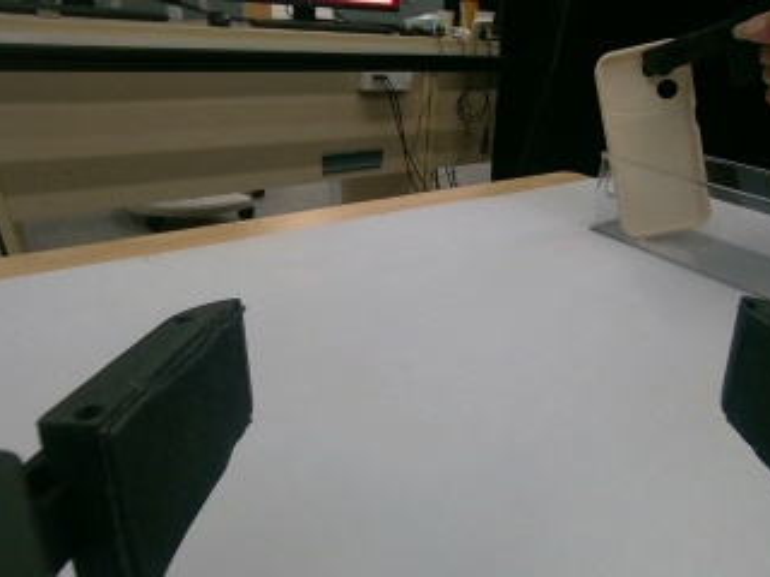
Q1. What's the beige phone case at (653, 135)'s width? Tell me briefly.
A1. roughly 8.4 cm

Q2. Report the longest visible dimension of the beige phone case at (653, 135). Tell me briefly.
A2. I'd say 17.2 cm.

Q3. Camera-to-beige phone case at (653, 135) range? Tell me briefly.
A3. Somewhere near 48.4 cm.

